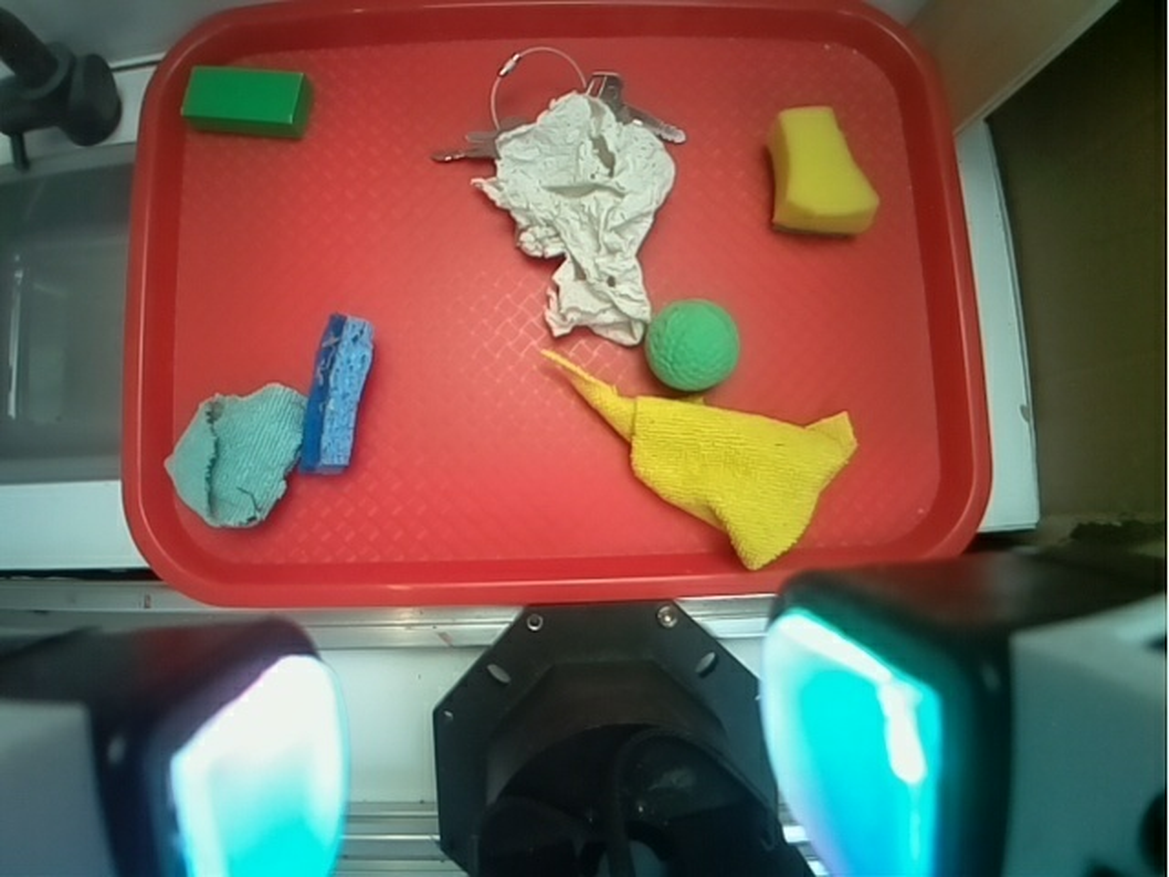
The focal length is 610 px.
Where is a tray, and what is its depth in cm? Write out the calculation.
Position in the image: (488, 492)
Opposite edges: (128, 303), (974, 303)
Size in the image = 974 − 128 = 846 px
True size ≈ 39.6 cm
Distance from the camera = focal length × true size / size in the image = 610 × 39.6 / 846 = 28.6 cm
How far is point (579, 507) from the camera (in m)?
0.28
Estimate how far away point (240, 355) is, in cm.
27.8
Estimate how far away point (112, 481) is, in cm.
28.0
